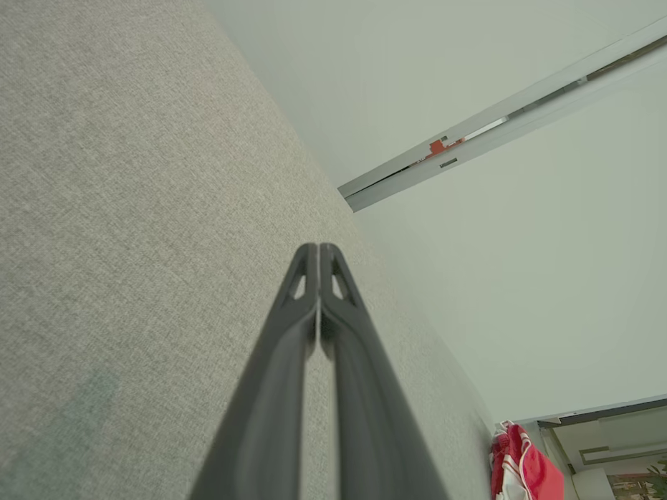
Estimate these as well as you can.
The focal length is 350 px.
<question>What's the depth of the spot at pixel (433, 265) in this frame? Measure in m. Just the number.</question>
<answer>0.882</answer>
<question>What's the straight distance from the spot at pixel (175, 132) over to the garment at (519, 465)? Measure in m. Just the number.</question>
<answer>0.603</answer>
<question>Between the spot at pixel (422, 388) and the garment at (519, 465), how much farther out is the latter? Measure in m. Just the number.</question>
<answer>0.095</answer>
<question>What's the as-the-crow-flies distance from the spot at pixel (433, 265) to the spot at pixel (210, 208)? Measure in m. Just the number.</question>
<answer>0.733</answer>
<question>Say the depth of the spot at pixel (175, 132). Measure in m. Just the number.</question>
<answer>0.227</answer>
